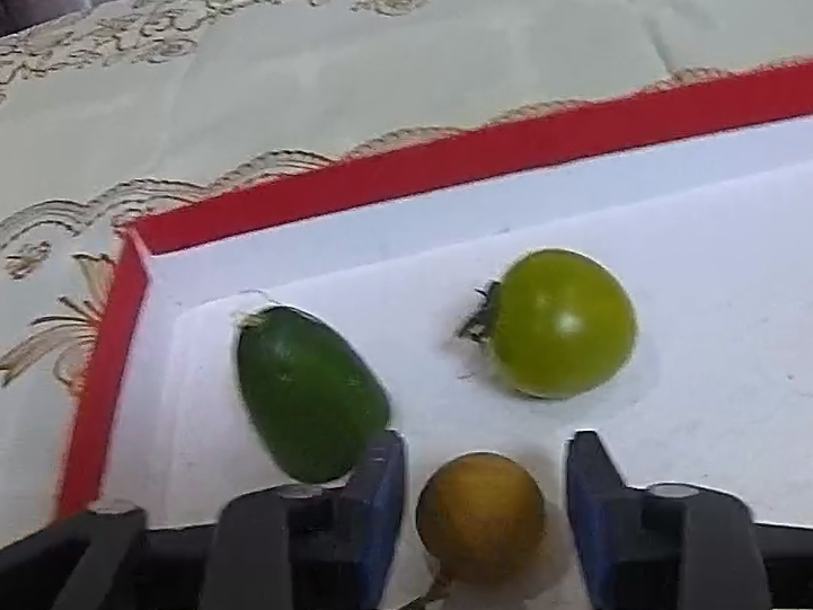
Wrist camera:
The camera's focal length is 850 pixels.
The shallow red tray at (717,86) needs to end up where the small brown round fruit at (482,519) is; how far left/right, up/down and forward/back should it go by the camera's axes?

left: 7.0 cm, down: 10.2 cm, back: 8.6 cm

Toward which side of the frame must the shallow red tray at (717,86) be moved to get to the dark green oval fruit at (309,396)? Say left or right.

left

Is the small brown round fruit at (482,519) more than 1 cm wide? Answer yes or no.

yes

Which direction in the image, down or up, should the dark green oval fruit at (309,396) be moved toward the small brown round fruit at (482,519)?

down

